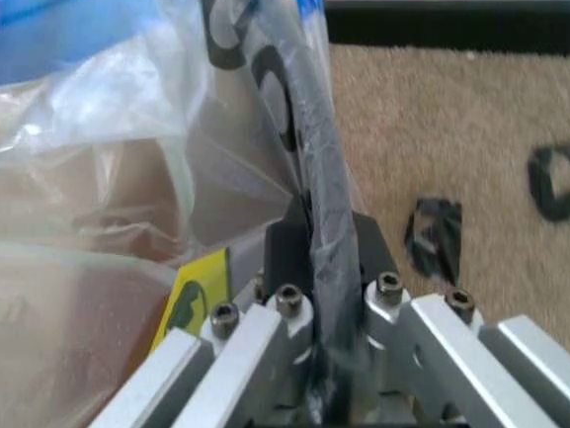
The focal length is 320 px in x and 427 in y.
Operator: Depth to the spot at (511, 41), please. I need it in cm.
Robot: Roughly 35.1 centimeters.
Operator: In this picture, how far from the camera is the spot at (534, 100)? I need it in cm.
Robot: Roughly 32.9 centimeters.
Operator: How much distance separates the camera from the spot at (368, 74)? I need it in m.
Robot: Roughly 0.404 meters.
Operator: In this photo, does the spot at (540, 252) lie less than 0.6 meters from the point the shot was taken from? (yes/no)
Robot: Yes.
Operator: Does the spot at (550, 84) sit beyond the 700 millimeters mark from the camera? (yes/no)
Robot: No.
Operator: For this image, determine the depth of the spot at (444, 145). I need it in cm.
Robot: Roughly 34.5 centimeters.
